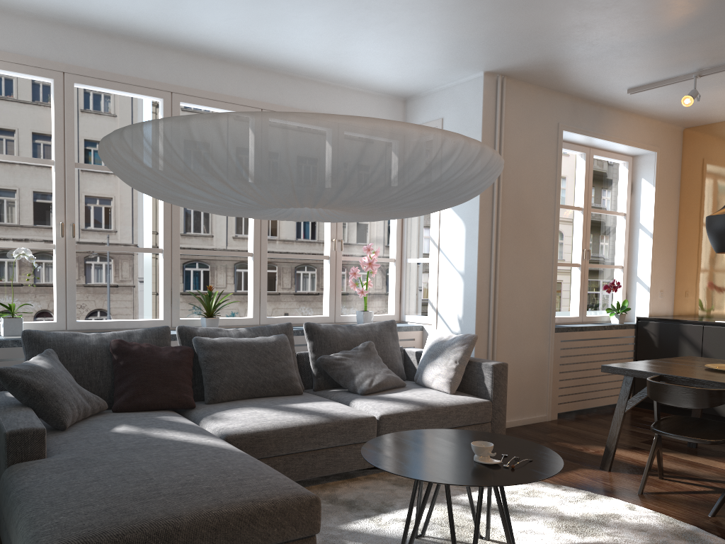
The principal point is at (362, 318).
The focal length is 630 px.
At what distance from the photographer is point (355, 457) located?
11.8 ft

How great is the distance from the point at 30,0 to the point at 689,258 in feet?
19.8

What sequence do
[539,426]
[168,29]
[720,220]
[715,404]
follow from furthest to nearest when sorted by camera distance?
[539,426] > [168,29] > [720,220] > [715,404]

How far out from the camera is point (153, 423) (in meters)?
3.22

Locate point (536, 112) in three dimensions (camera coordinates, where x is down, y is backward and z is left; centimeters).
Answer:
(-169, -511, -142)

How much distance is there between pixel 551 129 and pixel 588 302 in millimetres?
47154

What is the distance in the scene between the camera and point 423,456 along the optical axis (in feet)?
8.56

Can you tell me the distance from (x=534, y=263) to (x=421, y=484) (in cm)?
296

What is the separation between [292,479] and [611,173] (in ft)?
173

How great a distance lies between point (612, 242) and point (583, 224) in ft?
158

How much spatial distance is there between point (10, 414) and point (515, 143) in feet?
13.1

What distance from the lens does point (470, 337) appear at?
4.36 m

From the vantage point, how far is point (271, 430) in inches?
130

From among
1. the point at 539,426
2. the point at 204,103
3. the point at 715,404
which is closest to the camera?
the point at 715,404

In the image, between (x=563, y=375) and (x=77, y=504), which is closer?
(x=77, y=504)

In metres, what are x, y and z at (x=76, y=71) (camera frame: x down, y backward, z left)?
(-1.58, -4.02, 1.84)

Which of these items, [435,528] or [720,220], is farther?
[720,220]

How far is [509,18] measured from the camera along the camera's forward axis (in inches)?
148

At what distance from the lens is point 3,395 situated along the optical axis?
326 cm

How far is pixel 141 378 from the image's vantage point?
3543mm

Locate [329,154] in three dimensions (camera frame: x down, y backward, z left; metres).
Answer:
(-0.45, -1.73, 0.09)

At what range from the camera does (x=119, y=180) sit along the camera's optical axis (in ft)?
178

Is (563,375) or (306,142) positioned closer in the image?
(306,142)
